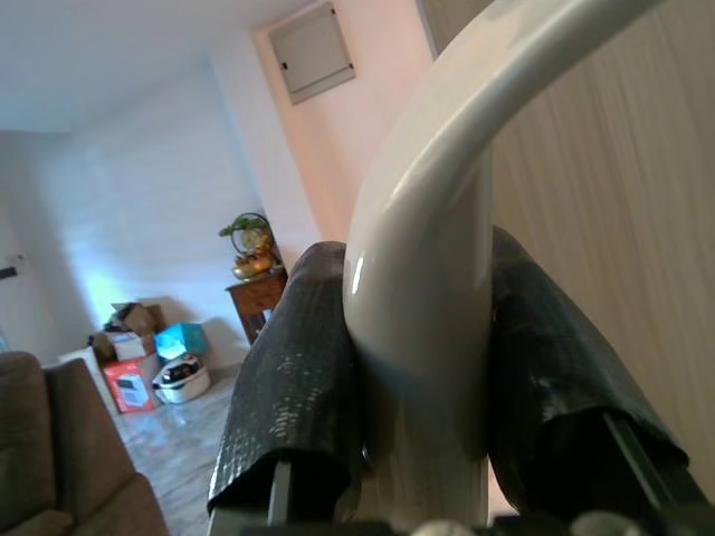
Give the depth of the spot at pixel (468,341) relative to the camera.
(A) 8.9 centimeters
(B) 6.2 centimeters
B
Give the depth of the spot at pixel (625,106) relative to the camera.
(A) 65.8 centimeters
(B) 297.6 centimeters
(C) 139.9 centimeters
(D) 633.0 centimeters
A
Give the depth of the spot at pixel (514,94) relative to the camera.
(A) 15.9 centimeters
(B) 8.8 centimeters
B
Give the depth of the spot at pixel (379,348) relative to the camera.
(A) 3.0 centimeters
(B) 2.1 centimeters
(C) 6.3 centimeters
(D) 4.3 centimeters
C
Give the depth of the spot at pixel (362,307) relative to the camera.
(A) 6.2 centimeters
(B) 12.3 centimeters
A
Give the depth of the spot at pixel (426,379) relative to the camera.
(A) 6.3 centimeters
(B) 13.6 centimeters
A
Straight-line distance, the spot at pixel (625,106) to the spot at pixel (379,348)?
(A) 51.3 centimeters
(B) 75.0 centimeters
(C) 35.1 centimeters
B
